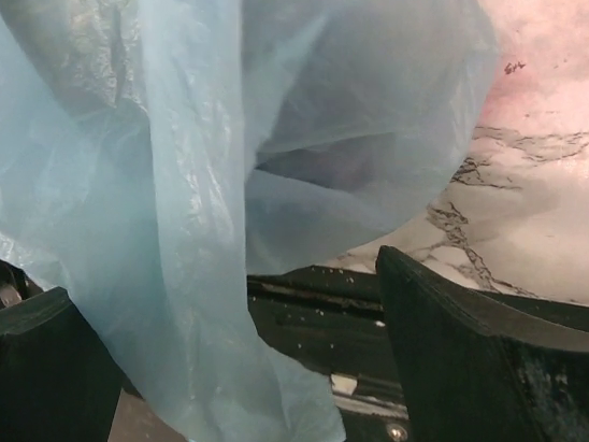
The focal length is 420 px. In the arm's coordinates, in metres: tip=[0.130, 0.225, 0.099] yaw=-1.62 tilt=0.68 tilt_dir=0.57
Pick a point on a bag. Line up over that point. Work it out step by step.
Bag: at (180, 213)
Where the gripper would land: (324, 201)
Offset right in the image ≈ -0.009 m
Offset up in the image ≈ 0.027 m (measured parallel to the ground, though from here the point appears below the landing spot)
Image right, in the arm's axes = (cos(yaw), sin(yaw)) = (cos(-1.62), sin(-1.62)) = (-0.049, -0.999)
Image up, in the arm's axes = (-sin(yaw), cos(yaw)) = (0.999, -0.049)
Move = offset right × image right + offset up × image up = -0.009 × (-0.049, -0.999) + 0.027 × (0.999, -0.049) = (0.027, 0.008) m
Goal = tip + move = (0.130, 0.225) + (0.027, 0.008) = (0.157, 0.233) m
Length of the move = √(0.027² + 0.008²) = 0.028 m
Already lined up (within 0.02 m)? 0.028 ≥ 0.02, so no
